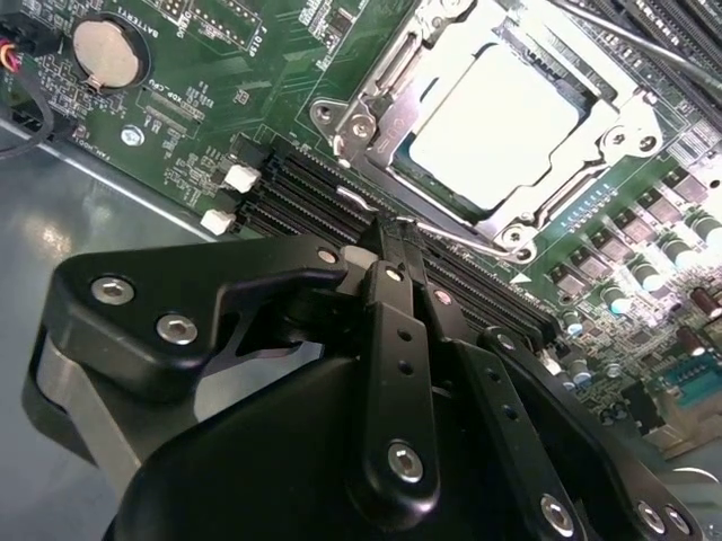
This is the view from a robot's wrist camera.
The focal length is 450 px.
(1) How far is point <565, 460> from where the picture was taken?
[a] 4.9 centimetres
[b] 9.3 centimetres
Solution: [b] 9.3 centimetres
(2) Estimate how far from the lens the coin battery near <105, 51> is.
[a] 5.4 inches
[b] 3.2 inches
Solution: [a] 5.4 inches
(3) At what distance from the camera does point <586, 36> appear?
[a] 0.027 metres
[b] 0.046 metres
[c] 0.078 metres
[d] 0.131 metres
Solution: [d] 0.131 metres
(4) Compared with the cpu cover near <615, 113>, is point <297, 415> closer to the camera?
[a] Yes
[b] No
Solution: [a] Yes
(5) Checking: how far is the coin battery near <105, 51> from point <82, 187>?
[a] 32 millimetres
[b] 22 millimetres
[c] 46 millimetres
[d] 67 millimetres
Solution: [c] 46 millimetres
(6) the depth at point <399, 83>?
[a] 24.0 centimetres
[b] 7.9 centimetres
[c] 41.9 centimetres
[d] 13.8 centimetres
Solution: [d] 13.8 centimetres
